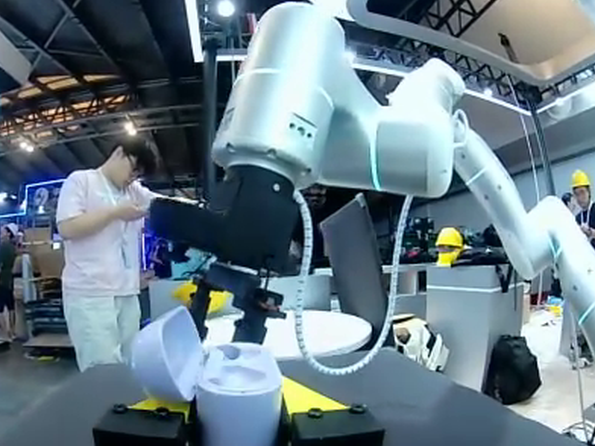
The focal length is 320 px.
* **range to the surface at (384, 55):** 3.55 m.
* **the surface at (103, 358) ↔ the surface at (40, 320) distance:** 2.50 m.
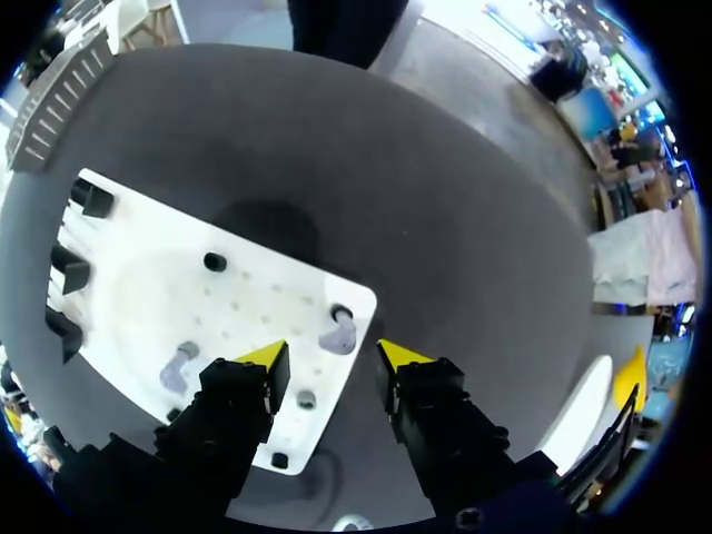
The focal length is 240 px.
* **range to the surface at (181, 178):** 0.13 m.
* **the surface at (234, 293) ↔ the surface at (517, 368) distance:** 0.25 m.
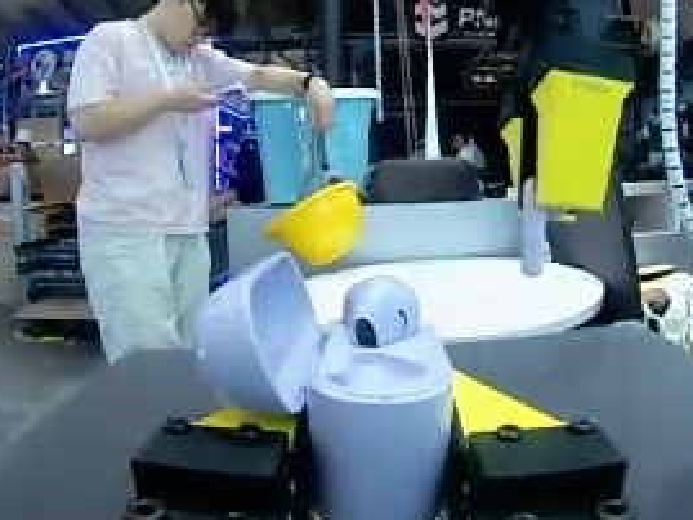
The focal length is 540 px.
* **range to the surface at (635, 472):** 0.32 m.
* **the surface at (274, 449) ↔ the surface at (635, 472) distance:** 0.34 m.
